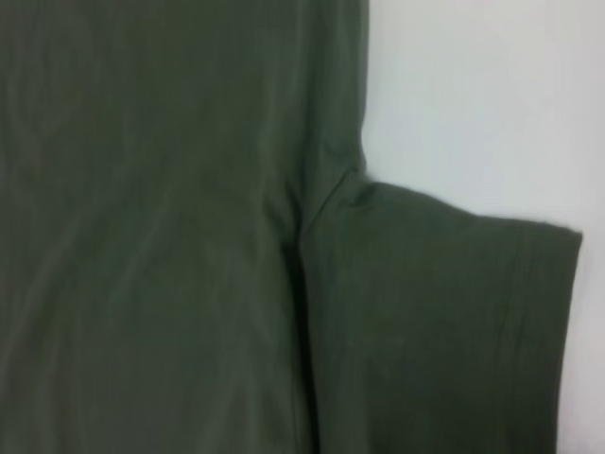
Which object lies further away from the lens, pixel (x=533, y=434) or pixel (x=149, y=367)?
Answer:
pixel (x=149, y=367)
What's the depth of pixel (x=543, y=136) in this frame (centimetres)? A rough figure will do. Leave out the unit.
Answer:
22
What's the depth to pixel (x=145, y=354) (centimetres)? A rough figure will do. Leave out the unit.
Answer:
27
